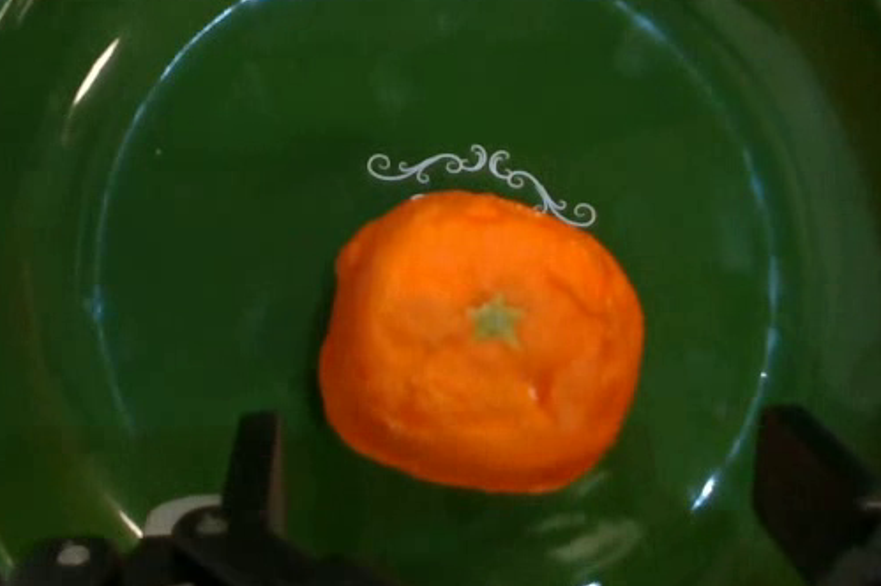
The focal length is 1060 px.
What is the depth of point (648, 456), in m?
0.241
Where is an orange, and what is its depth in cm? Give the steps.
Position in the image: (482, 352)
Edges: (332, 316), (639, 369)
Apparent size = √((639 − 332)² + (369 − 316)²) = 312 px
Real size ≈ 6.0 cm
Distance = focal length × real size / apparent size = 1060 × 6.0 / 312 = 20.4 cm
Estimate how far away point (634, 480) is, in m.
0.240
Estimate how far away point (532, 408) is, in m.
0.195
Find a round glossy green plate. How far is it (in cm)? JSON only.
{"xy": [251, 39], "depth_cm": 25.1}
